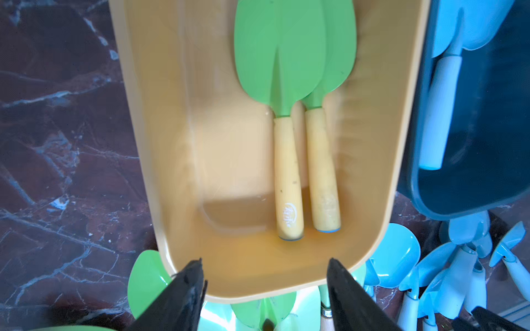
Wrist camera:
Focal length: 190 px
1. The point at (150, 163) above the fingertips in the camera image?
Yes.
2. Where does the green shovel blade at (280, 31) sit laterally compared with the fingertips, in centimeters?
Around 1.2 centimeters to the right.
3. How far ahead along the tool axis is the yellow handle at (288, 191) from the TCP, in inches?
About 2.6 inches, forward only.
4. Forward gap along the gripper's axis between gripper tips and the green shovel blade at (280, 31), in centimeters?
Around 9.8 centimeters forward.
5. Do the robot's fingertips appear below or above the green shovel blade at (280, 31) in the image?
In the image, the robot's fingertips are below the green shovel blade at (280, 31).
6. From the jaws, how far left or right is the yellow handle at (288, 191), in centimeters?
Best guess: 2.0 centimeters to the right.
